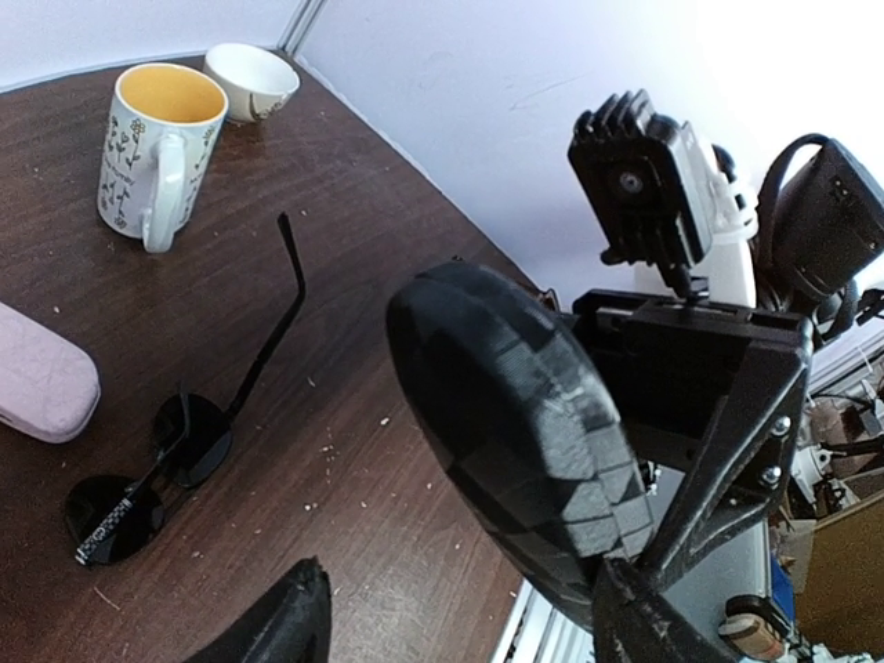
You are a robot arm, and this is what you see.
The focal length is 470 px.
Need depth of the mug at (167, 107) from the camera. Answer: roughly 28.9 centimeters
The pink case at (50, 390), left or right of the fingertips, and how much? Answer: 23.1 centimeters to the left
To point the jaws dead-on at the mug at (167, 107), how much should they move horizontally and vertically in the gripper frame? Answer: 23.2 centimeters to the left / 14.0 centimeters up
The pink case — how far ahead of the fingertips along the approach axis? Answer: roughly 10.2 centimeters
